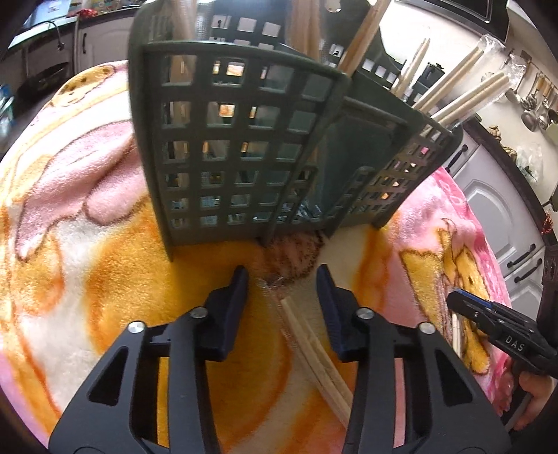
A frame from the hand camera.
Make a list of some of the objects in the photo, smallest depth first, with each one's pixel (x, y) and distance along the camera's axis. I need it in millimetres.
green plastic utensil basket: [234, 142]; 69 mm
wooden chopsticks: [332, 387]; 88 mm
wooden chopsticks: [411, 67]; 115 mm

